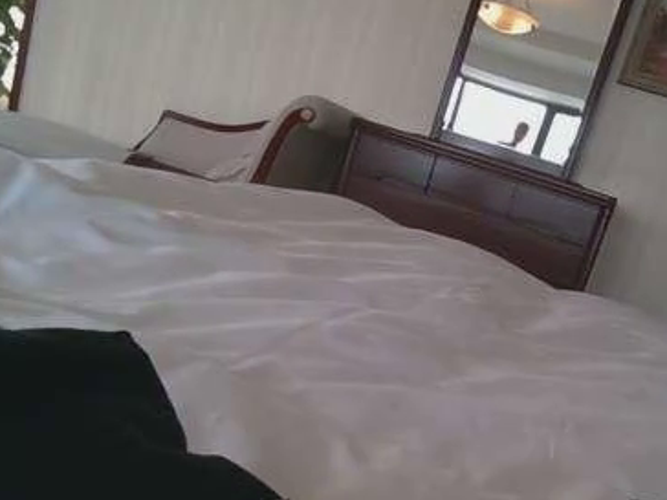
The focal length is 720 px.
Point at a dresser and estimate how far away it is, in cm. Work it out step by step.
Position in the image: (535, 220)
Endpoints: (347, 156), (597, 247)
Apparent span = sqrt((597 - 347)^2 + (247 - 156)^2) = 266 px
Real span ≈ 111.0 cm
Depth = focal length * real span / apparent span = 720 * 111.0 / 266 = 300.5 cm
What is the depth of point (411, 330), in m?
0.581
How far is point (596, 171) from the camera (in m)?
3.280
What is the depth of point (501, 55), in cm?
325.7
